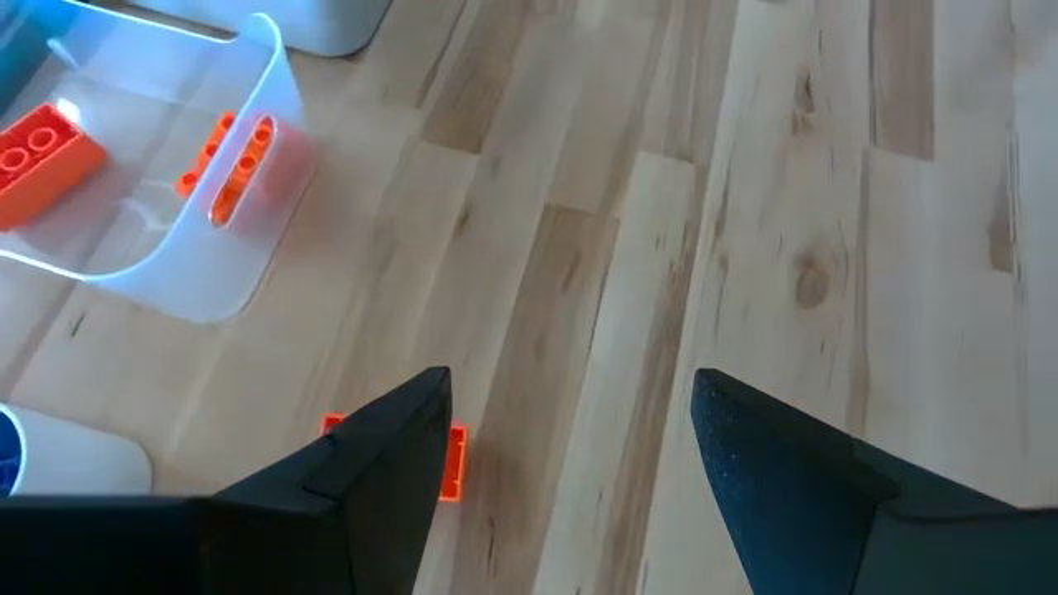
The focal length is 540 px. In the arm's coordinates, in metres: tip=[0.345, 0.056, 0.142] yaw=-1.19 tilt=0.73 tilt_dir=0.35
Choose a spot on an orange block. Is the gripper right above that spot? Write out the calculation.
Orange block: at (50, 154)
Going straight down, the gripper lands at: (548, 466)
Error right in the picture ≈ -0.257 m
Error up in the picture ≈ 0.151 m
Picture right, in the arm's axes = (cos(yaw), sin(yaw)) = (cos(-1.19), sin(-1.19)) = (0.372, -0.928)
Picture up, in the arm's axes = (-sin(yaw), cos(yaw)) = (0.928, 0.372)
Move = error right · picture right + error up · picture up = -0.257 · (0.372, -0.928) + 0.151 · (0.928, 0.372) = (0.045, 0.295) m
Goal = tip + move = (0.345, 0.056) + (0.045, 0.295) = (0.390, 0.351) m
Distance to move = √(0.045² + 0.295²) = 0.298 m
Lined up (within 0.02 m)? 0.298 ≥ 0.02, so no
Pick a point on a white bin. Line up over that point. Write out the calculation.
White bin: at (75, 460)
Going straight down, the gripper lands at: (548, 466)
Error right in the picture ≈ -0.177 m
Error up in the picture ≈ -0.003 m
Picture right, in the arm's axes = (cos(yaw), sin(yaw)) = (cos(-1.19), sin(-1.19)) = (0.372, -0.928)
Picture up, in the arm's axes = (-sin(yaw), cos(yaw)) = (0.928, 0.372)
Move = error right · picture right + error up · picture up = -0.177 · (0.372, -0.928) + (-0.003) · (0.928, 0.372) = (-0.069, 0.163) m
Goal = tip + move = (0.345, 0.056) + (-0.069, 0.163) = (0.276, 0.219) m
Distance to move = √((-0.069)² + 0.163²) = 0.177 m
Lined up before the move (within 0.02 m)? 0.177 ≥ 0.02, so no
